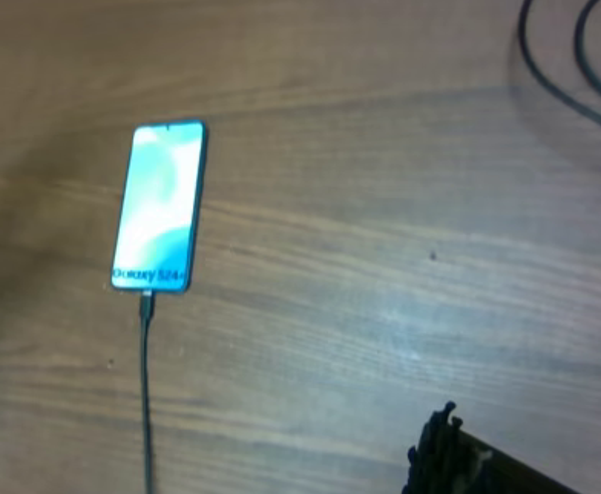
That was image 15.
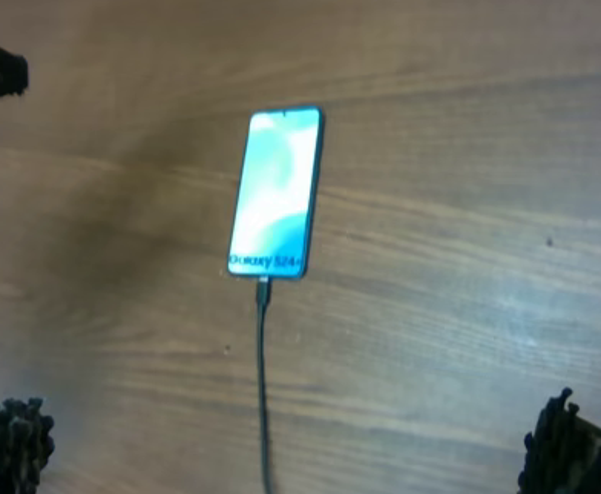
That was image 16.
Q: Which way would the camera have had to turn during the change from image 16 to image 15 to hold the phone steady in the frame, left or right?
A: left
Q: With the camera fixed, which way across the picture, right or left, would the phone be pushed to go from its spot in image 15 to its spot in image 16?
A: right
